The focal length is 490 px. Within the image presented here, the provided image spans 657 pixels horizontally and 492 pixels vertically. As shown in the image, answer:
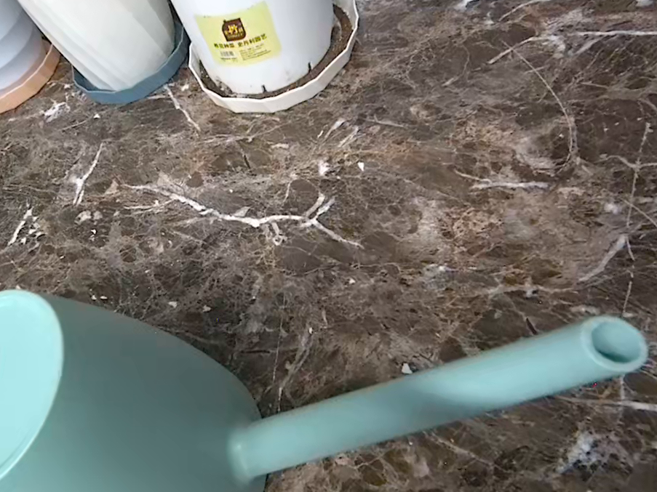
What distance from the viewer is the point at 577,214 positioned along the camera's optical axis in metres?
0.364

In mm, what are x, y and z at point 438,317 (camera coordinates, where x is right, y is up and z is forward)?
(69, -45, 340)

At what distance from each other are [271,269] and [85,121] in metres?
0.279

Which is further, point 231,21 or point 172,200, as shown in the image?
point 172,200

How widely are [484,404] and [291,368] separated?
0.510ft

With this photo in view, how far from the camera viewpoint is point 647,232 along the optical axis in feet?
1.153

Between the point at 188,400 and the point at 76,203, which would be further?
the point at 76,203

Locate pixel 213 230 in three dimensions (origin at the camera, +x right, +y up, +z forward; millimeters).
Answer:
(-98, 12, 398)

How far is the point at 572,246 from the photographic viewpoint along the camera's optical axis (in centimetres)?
35.3

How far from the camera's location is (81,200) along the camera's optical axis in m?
0.434

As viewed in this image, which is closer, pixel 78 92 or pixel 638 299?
pixel 638 299

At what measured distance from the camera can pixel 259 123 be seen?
0.445 meters

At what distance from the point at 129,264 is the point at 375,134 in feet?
0.756

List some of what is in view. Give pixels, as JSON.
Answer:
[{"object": "spout", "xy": [444, 395]}]

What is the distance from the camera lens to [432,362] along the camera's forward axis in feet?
1.075

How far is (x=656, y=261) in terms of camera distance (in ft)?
1.122

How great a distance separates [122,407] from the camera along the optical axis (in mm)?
184

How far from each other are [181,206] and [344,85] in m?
0.179
